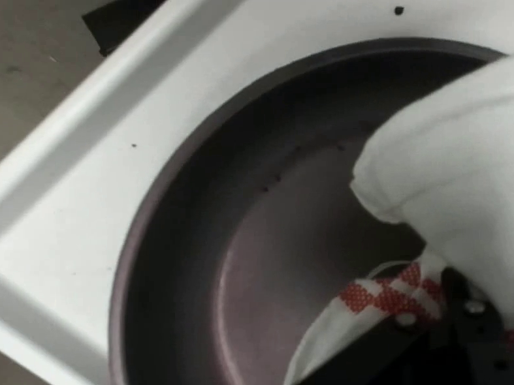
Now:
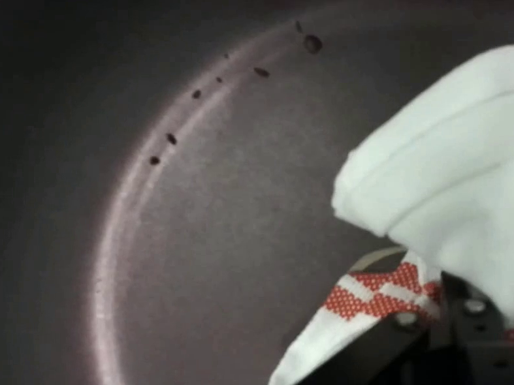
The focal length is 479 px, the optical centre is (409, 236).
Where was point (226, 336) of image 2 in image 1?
[297, 267]
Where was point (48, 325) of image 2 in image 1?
[197, 239]
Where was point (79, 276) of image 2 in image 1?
[220, 212]
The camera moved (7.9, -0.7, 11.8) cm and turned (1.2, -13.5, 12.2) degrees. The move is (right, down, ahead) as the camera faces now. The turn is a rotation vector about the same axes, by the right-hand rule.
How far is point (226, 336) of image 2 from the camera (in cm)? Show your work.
In image 1: (297, 267)
Lens distortion: small
Without the rotation = (297, 267) rotated by (-1.2, 13.5, -12.2) degrees = (421, 287)
Shift in x = 421 - 226 = 195 px
Pixels from centre = 421 - 409 = 12 px
Depth = (focal length × move right - pixels from centre × move ahead) / shift = (479 × 7.9 - 12 × 11.8) / 195 = (3784.1 - 141.6) / 195 = 3642.5 / 195 = 18.7 cm
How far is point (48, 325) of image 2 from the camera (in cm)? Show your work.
In image 1: (197, 239)
Lens distortion: small
Without the rotation = (197, 239) rotated by (-1.2, 13.5, -12.2) degrees = (326, 279)
Shift in x = 326 - 48 = 278 px
Pixels from centre = 326 - 409 = -83 px
Depth = (focal length × move right - pixels from centre × move ahead) / shift = (479 × 7.9 - (-83) × 11.8) / 278 = (3784.1 - (-979.4)) / 278 = 4763.5 / 278 = 17.1 cm
